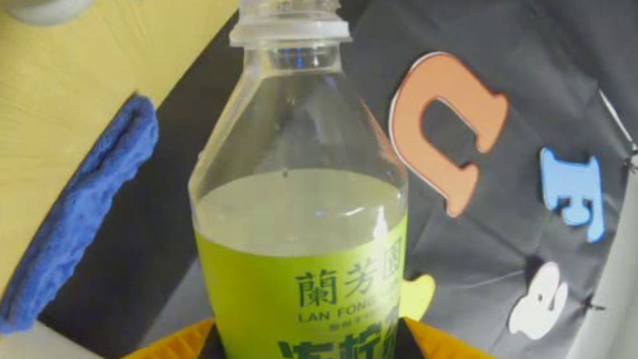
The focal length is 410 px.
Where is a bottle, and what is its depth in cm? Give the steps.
Position in the image: (300, 177)
Opposite edges: (194, 222), (404, 222)
Size in pixels = 404 - 194 = 210 px
Physical size ~ 5.4 cm
Distance from the camera = focal length * physical size / size in pixels = 410 * 5.4 / 210 = 10.5 cm
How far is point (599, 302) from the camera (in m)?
1.196
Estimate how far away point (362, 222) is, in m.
0.096
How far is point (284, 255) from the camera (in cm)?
9.2
